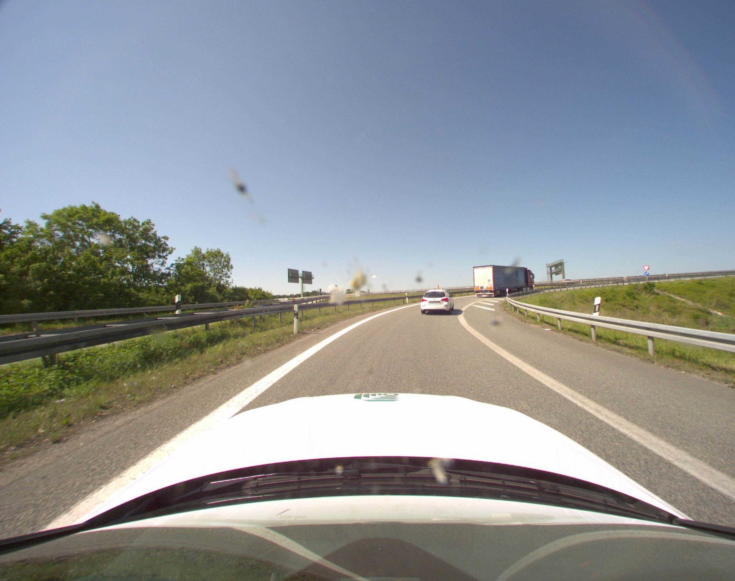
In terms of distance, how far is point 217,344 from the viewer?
762 cm

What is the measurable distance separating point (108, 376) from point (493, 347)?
8.23m

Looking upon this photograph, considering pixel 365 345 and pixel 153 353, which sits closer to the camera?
pixel 153 353

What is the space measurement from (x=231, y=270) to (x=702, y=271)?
3770 inches

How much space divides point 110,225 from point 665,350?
33.9m

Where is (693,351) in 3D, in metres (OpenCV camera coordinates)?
(7.78, 1.51, 6.66)

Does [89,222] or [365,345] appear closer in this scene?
[365,345]

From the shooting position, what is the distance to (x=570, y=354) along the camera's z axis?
21.7 feet

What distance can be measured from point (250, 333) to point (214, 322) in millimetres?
1256

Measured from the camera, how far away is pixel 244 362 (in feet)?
19.9

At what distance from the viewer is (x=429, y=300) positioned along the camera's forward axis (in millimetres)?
15693

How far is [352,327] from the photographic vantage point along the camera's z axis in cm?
1138

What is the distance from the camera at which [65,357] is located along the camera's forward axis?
5076 mm

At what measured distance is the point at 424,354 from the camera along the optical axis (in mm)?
6714

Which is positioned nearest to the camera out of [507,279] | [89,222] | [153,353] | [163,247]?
[153,353]

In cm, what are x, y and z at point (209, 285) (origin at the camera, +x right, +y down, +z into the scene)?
(-1773, -39, 2983)

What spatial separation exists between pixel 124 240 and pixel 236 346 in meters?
26.2

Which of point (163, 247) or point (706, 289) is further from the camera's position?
point (706, 289)

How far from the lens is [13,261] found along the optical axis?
1454cm

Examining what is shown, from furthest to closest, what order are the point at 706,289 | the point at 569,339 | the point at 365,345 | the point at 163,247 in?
the point at 706,289 > the point at 163,247 > the point at 569,339 > the point at 365,345

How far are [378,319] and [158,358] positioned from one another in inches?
387

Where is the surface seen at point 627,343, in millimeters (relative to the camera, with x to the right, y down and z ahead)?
(7170, 1533, 7738)

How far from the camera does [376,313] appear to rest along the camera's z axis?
705 inches
